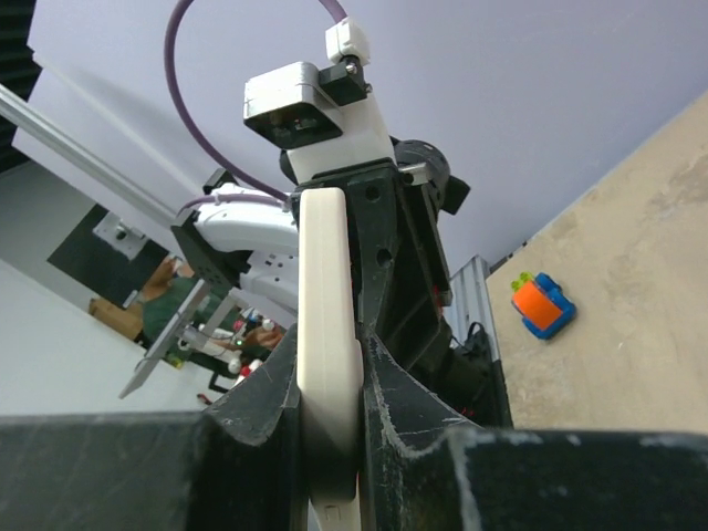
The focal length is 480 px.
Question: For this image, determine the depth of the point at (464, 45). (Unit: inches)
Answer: 28.0 in

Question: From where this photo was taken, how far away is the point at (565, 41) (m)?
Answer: 0.676 m

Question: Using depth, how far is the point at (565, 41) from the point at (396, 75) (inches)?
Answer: 9.5 in

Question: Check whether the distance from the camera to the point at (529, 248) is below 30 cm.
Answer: no

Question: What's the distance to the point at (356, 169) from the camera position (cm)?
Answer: 26.4 cm

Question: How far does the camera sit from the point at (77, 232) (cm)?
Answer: 120.3 cm

